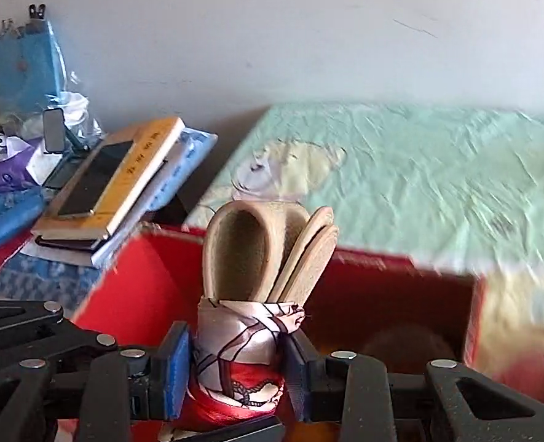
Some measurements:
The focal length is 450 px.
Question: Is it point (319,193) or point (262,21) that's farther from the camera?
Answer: Point (262,21)

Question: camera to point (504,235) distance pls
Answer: 45.0 cm

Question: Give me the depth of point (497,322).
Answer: 38.2 cm

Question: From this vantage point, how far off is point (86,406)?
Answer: 6.8 cm

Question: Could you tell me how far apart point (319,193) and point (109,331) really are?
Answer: 31.0 cm

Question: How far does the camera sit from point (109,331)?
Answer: 37.0 cm

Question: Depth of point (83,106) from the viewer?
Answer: 86.8 cm

